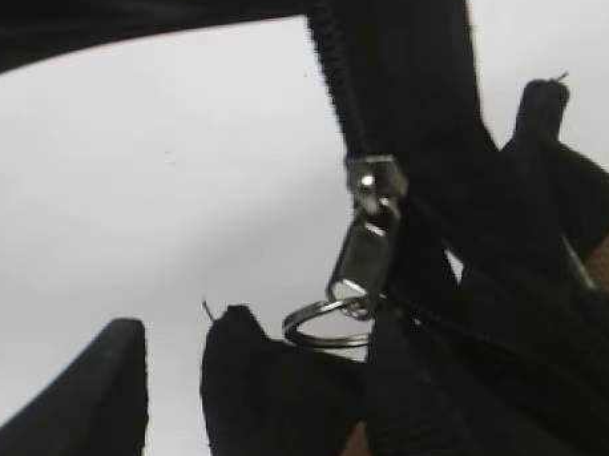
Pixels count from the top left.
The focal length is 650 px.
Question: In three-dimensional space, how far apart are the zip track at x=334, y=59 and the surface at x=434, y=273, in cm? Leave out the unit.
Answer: 5.2

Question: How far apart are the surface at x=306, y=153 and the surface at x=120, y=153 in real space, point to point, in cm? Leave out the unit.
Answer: 11.9

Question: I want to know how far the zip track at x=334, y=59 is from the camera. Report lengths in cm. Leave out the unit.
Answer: 10.1

